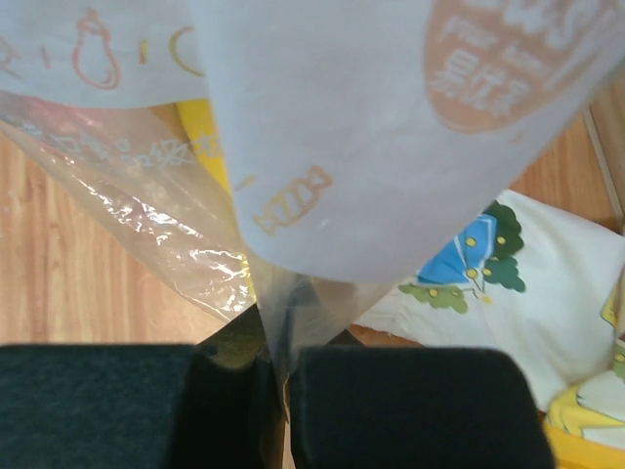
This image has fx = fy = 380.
1. Estimate depth: the spot at pixel (x=310, y=377).
approximately 3.2 cm
2. what depth is the spot at pixel (x=23, y=336) at
approximately 23.1 cm
3. depth of the spot at pixel (x=555, y=237)
approximately 19.4 cm
4. In this picture, how far from the camera is the spot at pixel (x=232, y=337)?
approximately 8.3 cm
